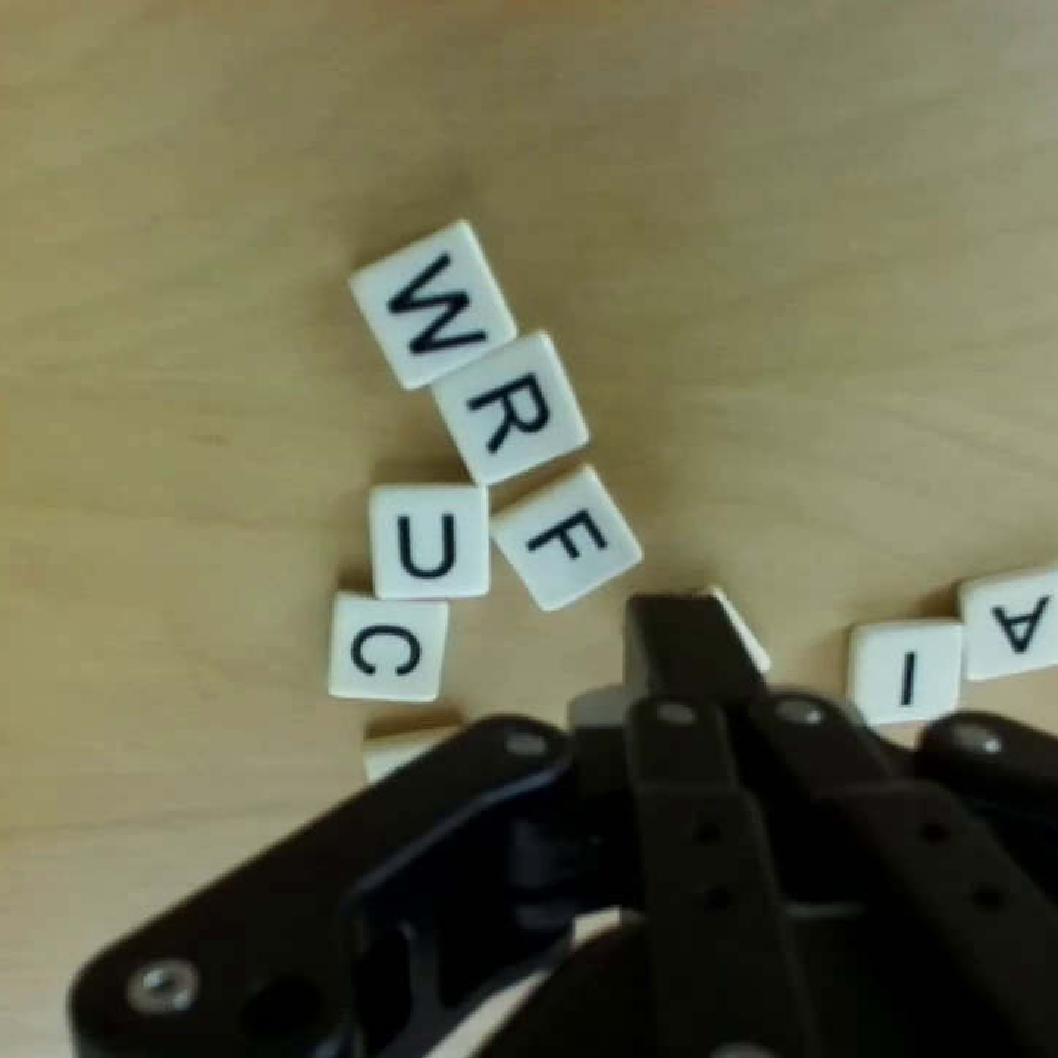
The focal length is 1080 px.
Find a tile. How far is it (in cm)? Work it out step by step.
Position in the image: (431, 303)
Endpoints: (374, 336), (493, 277)
Size in pixels = √((493 − 374)² + (336 − 277)²) = 133 px
Actual size ≈ 1.9 cm
Distance from the camera = focal length × actual size / size in pixels = 1080 × 1.9 / 133 = 15.4 cm
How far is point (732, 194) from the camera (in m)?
0.153
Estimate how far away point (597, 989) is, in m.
0.087
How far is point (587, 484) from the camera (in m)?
0.166
